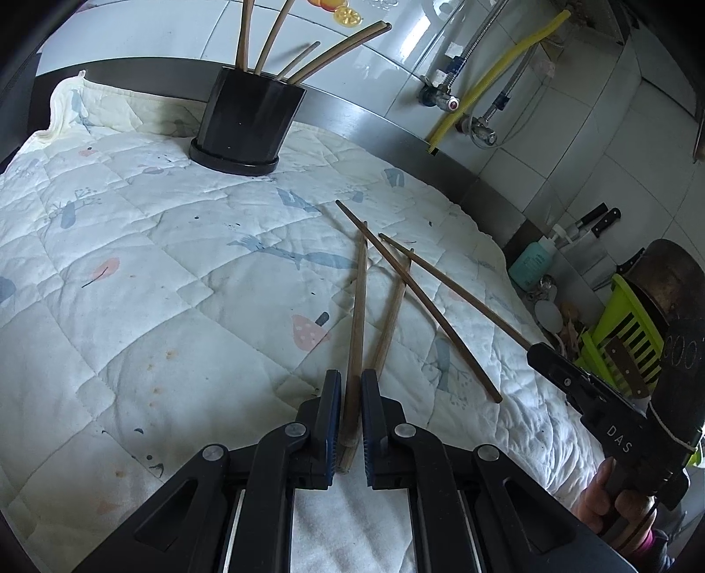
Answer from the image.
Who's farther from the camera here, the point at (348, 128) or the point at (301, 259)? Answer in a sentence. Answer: The point at (348, 128) sits farther back.
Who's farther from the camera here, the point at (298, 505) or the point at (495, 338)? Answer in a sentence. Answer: The point at (495, 338) sits farther back.
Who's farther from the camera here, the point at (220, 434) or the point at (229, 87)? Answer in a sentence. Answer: The point at (229, 87) sits farther back.
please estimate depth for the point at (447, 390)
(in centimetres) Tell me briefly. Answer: Looks like 19.2 centimeters.
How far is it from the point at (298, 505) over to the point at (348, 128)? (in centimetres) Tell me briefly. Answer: Just about 53.8 centimeters.
